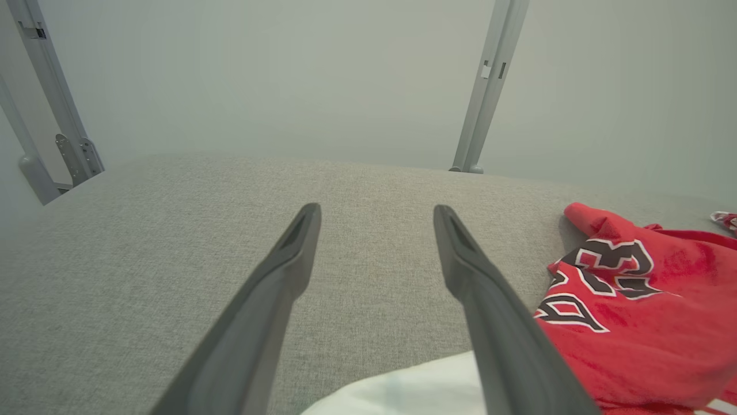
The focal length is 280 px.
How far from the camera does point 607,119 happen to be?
0.684 m

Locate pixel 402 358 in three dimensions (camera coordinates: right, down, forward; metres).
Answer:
(0.023, 0.102, 0.177)

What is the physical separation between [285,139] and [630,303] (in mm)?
685

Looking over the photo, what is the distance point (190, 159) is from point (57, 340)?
278mm

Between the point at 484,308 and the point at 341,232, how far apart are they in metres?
0.208

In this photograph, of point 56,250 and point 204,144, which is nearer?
point 56,250

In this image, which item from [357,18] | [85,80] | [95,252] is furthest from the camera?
[85,80]

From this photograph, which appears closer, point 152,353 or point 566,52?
point 152,353

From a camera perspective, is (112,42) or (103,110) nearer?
(112,42)

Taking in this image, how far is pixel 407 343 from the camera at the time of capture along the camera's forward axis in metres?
0.186

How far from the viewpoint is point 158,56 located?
0.600 metres

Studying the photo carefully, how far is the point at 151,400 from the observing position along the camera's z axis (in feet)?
0.484

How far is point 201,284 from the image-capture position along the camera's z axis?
21.0cm

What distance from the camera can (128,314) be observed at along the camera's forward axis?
18.6cm

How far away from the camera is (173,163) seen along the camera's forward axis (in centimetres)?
37.8

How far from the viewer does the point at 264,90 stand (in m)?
0.643

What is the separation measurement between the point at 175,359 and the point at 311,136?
59.5 centimetres

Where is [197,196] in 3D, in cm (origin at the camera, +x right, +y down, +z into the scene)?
(-18.6, -0.2, 30.5)

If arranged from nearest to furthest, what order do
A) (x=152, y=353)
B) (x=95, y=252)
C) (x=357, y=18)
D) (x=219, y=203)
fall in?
1. (x=152, y=353)
2. (x=95, y=252)
3. (x=219, y=203)
4. (x=357, y=18)

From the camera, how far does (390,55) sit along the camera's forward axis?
60.8 centimetres

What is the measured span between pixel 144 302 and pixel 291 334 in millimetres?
110

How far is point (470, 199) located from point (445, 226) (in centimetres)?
27.3

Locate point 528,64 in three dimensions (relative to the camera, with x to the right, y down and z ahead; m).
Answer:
(0.364, -0.304, 0.625)
